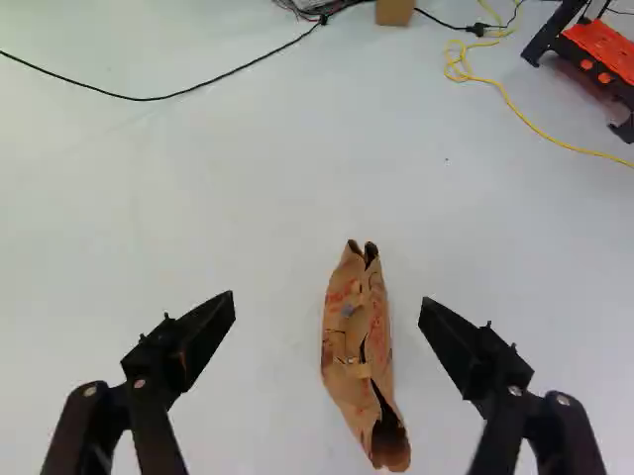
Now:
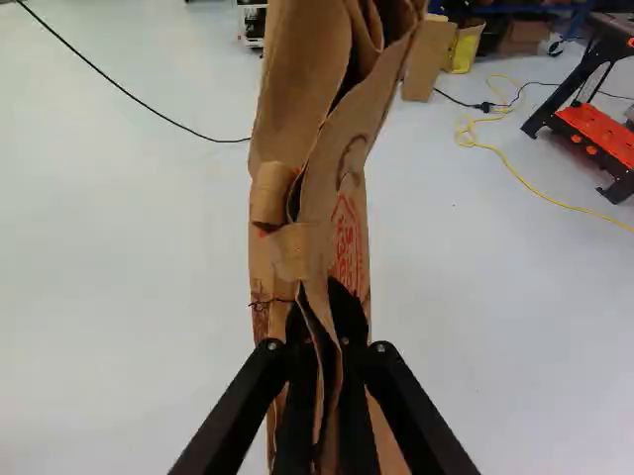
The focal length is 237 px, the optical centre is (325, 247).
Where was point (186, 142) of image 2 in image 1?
[103, 104]
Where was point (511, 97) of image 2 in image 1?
[508, 16]
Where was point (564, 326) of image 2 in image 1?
[577, 296]
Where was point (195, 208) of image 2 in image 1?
[121, 192]
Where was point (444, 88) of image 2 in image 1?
[428, 8]
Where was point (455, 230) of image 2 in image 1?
[449, 190]
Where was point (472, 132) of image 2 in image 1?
[465, 61]
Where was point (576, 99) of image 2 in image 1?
[583, 15]
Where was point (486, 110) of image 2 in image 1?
[480, 33]
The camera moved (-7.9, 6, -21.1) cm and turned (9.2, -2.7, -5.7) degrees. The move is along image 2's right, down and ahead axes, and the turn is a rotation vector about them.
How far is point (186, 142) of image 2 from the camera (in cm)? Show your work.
In image 1: (103, 104)
Lens distortion: too large to triangulate
Depth by eye ≈ 146.6 cm
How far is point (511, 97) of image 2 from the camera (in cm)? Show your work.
In image 1: (508, 16)
Lens distortion: too large to triangulate
Depth by eye ≈ 181.0 cm
